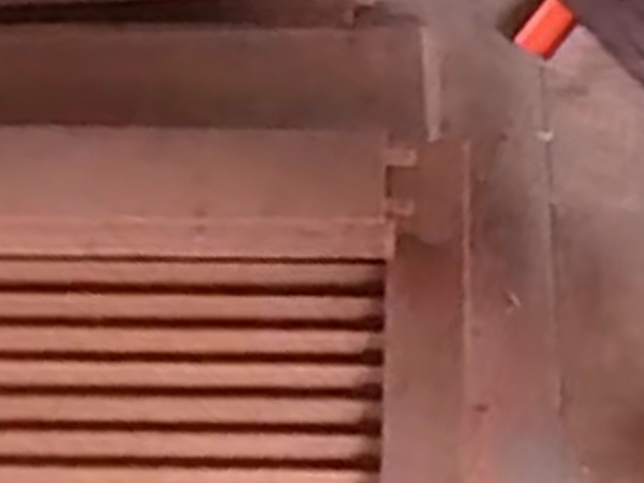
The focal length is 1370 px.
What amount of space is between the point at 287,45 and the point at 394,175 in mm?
164

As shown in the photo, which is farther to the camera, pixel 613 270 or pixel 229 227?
pixel 613 270

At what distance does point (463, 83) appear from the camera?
1273mm

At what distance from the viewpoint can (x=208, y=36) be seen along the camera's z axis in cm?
112.4

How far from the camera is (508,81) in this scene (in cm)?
127.1

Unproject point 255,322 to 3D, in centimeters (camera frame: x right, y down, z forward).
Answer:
(-4.9, 6.1, 103.2)

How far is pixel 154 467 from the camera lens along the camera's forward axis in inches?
40.34

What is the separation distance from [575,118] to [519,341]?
214mm

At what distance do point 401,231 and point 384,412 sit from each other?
5.32 inches

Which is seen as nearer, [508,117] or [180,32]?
[180,32]

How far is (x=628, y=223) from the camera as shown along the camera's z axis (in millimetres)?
1230

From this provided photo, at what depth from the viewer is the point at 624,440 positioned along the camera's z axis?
3.918 ft

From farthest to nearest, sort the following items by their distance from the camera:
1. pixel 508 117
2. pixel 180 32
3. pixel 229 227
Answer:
pixel 508 117 → pixel 180 32 → pixel 229 227

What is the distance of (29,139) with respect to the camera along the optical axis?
1.019 metres

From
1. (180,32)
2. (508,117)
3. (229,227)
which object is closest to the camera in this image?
(229,227)

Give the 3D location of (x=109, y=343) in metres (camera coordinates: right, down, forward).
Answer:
(-0.158, 0.076, 1.038)

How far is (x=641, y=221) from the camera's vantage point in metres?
1.229

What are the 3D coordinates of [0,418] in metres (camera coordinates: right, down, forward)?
(-0.236, 0.130, 1.034)

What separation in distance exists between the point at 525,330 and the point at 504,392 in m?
0.058

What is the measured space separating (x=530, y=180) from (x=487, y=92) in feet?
0.306

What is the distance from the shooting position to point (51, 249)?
3.403ft

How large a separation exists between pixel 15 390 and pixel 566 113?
1.816 ft

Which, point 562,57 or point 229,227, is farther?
point 562,57
